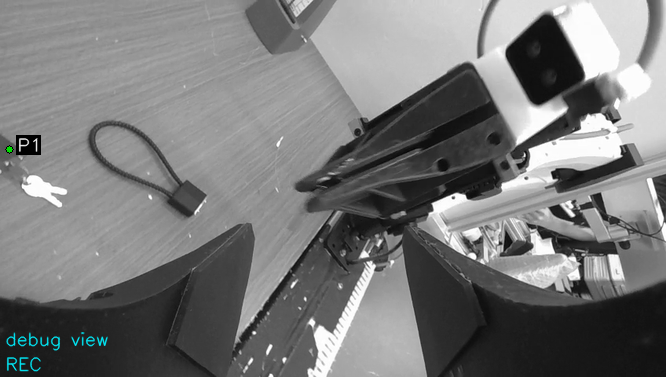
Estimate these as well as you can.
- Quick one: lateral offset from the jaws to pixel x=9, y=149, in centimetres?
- 27.7 centimeters to the left
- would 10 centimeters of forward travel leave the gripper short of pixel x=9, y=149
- yes
